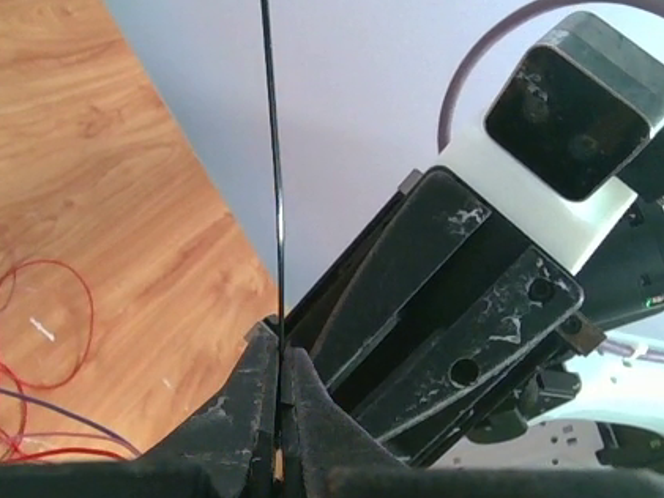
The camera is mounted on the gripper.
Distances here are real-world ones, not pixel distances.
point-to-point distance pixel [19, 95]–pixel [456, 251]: 20in
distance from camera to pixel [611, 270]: 10in
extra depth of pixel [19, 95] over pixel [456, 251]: 14in
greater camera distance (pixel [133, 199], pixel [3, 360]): Pixel [133, 199]
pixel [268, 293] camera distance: 33in
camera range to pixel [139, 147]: 27in
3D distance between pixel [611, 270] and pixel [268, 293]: 24in
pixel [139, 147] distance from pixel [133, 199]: 3in
